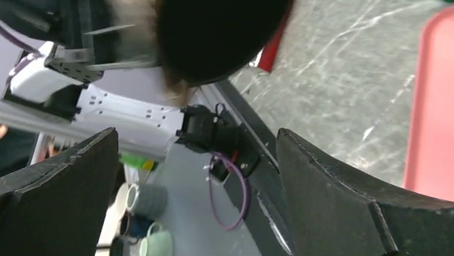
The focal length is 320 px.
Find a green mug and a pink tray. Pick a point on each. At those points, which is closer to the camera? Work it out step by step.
Green mug: pixel (156, 246), depth ~ 77.4 cm
Pink tray: pixel (432, 171), depth ~ 36.3 cm
Comparison: 36.3 < 77.4
Closer: pink tray
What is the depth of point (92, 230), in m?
0.114
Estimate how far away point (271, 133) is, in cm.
62.5
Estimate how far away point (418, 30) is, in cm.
43.6
